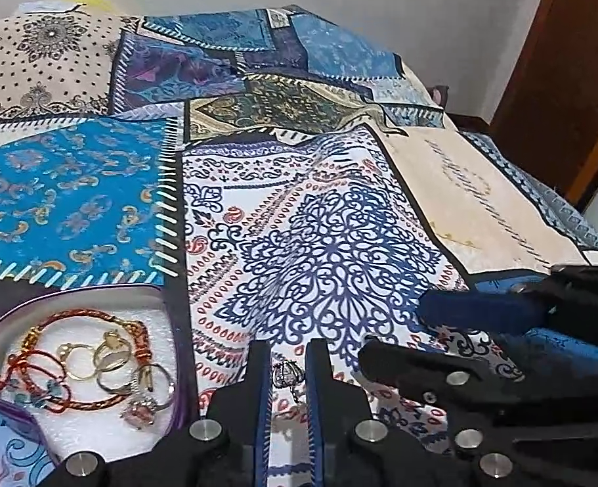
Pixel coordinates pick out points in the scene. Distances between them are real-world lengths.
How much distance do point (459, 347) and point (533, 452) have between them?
0.10m

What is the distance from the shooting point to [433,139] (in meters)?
0.43

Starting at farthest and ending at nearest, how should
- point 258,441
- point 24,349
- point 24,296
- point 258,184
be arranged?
point 258,184
point 24,296
point 24,349
point 258,441

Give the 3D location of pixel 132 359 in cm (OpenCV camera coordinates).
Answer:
(-7.3, 5.1, 16.3)

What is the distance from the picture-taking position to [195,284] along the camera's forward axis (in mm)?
231

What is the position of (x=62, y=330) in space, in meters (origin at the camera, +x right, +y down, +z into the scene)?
(-0.111, 0.040, 0.163)

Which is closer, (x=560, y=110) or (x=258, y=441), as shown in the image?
(x=258, y=441)

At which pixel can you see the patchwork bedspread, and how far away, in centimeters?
[329, 235], 22.3 centimeters

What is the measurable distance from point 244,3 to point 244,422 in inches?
60.18

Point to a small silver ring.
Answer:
(288, 373)

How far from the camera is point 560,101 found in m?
1.55

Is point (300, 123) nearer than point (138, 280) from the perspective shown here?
No

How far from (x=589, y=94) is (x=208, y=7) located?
1638 mm

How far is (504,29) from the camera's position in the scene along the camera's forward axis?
1.74 meters

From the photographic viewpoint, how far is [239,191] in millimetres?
297

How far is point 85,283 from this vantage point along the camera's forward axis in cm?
21.4

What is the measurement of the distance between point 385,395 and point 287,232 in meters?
0.13

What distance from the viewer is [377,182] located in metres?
0.27

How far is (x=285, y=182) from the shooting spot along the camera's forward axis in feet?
1.01
